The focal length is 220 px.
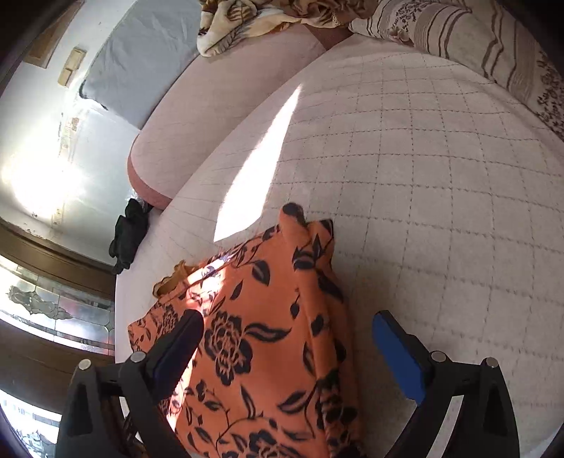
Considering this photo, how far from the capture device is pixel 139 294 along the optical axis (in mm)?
531

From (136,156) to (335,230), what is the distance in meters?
0.683

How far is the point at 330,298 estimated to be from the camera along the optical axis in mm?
140

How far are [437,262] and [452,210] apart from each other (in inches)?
1.74

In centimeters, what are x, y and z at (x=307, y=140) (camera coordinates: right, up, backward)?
(2.8, 14.4, -26.5)

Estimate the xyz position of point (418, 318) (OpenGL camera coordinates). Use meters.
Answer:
(0.090, -0.048, -0.121)

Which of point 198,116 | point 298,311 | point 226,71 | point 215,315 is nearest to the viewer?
point 298,311

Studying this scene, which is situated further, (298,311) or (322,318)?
(298,311)

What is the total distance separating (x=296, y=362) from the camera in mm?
136

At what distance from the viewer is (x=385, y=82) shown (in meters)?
0.205

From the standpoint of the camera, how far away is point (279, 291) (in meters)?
0.170

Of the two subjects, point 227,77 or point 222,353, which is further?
point 227,77

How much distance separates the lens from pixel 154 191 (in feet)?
1.940

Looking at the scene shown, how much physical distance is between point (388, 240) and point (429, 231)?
3.4 centimetres

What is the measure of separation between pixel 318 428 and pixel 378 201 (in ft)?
0.598

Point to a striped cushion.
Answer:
[476,46]

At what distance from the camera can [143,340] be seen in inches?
13.30

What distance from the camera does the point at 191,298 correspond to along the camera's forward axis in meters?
0.274
